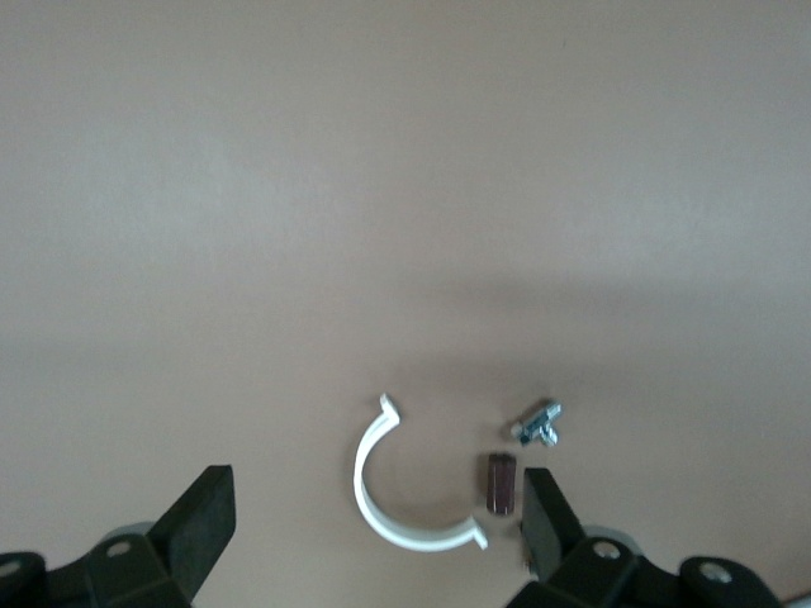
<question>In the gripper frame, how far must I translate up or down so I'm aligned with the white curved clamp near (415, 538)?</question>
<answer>You need 221 millimetres down.</answer>
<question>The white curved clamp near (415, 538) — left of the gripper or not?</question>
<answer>nope</answer>
